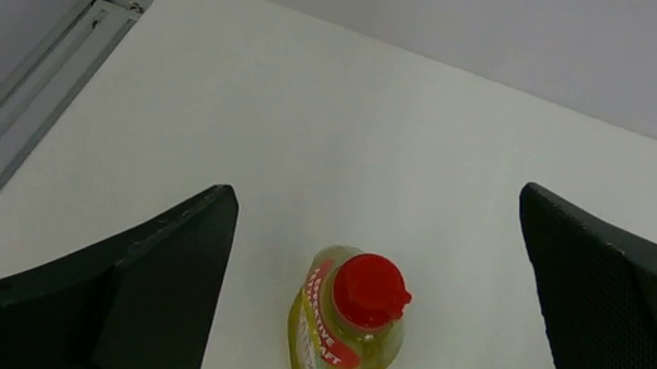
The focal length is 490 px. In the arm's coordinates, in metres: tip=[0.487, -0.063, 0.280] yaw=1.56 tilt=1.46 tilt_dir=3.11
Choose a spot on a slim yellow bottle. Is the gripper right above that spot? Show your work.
Slim yellow bottle: at (345, 315)
Where the gripper would land: (346, 259)
Error right in the image ≈ 0.002 m
Error up in the image ≈ -0.019 m
Image right, in the arm's axes = (cos(yaw), sin(yaw)) = (cos(1.56), sin(1.56)) = (0.011, 1.000)
Image up, in the arm's axes = (-sin(yaw), cos(yaw)) = (-1.000, 0.011)
Move = error right × image right + error up × image up = 0.002 × (0.011, 1.000) + (-0.019) × (-1.000, 0.011) = (0.019, 0.002) m
Goal = tip + move = (0.487, -0.063) + (0.019, 0.002) = (0.506, -0.061) m
Length of the move = √(0.019² + 0.002²) = 0.019 m
Lined up (within 0.02 m)? 0.019 < 0.02, so yes
